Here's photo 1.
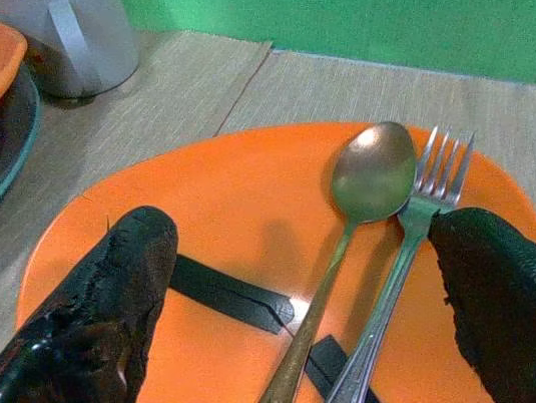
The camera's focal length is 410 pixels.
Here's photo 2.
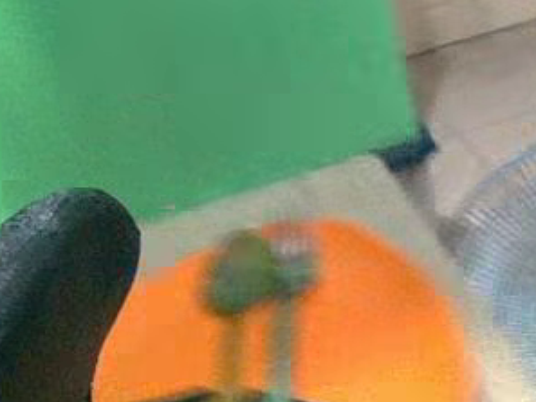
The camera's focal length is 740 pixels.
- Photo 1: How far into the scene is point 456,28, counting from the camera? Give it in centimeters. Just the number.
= 26.6
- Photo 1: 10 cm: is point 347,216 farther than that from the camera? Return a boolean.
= true
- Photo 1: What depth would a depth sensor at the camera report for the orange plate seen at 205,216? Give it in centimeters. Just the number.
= 21.3
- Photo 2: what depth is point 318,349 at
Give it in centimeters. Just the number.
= 34.2
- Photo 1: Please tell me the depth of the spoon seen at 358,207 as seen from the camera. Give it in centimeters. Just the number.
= 20.5
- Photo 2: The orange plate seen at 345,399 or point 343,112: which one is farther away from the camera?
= point 343,112
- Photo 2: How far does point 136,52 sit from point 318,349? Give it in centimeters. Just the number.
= 24.6
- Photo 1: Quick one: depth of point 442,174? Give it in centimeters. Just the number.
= 21.2
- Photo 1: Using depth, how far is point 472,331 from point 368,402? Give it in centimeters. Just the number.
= 8.6
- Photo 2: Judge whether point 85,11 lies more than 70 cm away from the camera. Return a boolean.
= false
